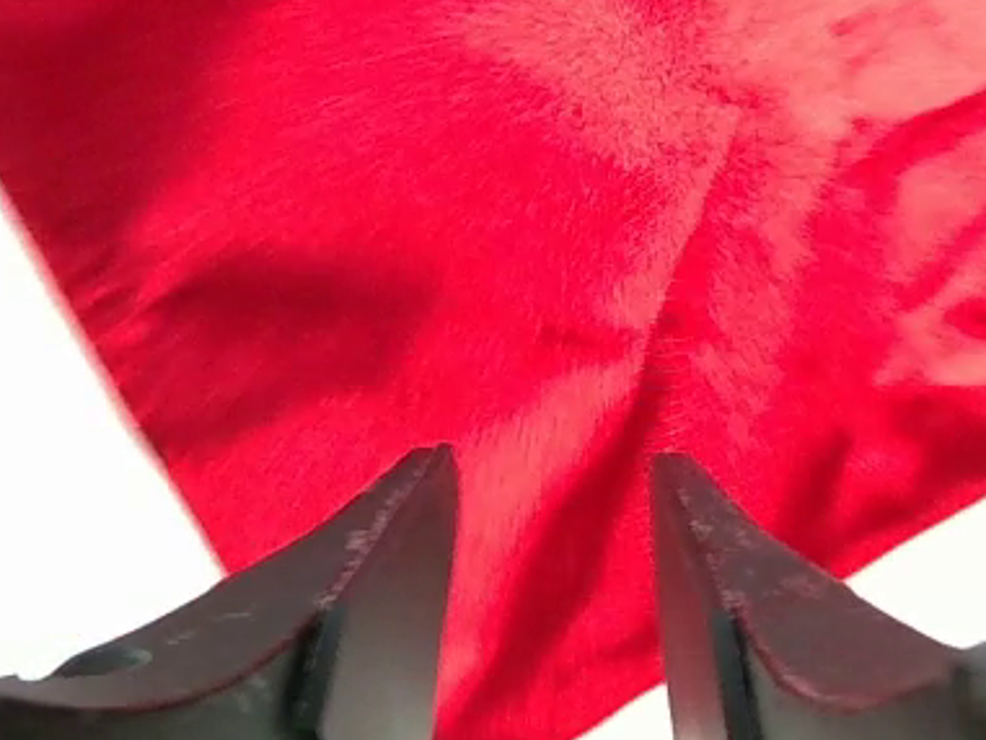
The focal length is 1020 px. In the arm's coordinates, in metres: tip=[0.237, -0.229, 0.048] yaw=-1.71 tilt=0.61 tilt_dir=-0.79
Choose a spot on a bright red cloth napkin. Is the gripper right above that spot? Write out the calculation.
Bright red cloth napkin: pixel (832, 109)
Where the gripper would land: (473, 371)
Offset right in the image ≈ 0.071 m
Offset up in the image ≈ 0.041 m
Image right, in the arm's axes = (cos(yaw), sin(yaw)) = (cos(-1.71), sin(-1.71)) = (-0.139, -0.990)
Image up, in the arm's axes = (-sin(yaw), cos(yaw)) = (0.990, -0.139)
Move = offset right × image right + offset up × image up = 0.071 × (-0.139, -0.990) + 0.041 × (0.990, -0.139) = (0.031, -0.076) m
Target = tip + move = (0.237, -0.229) + (0.031, -0.076) = (0.268, -0.305) m
Distance to move = √(0.031² + (-0.076)²) = 0.082 m
Lined up (within 0.02 m)? 0.082 ≥ 0.02, so no
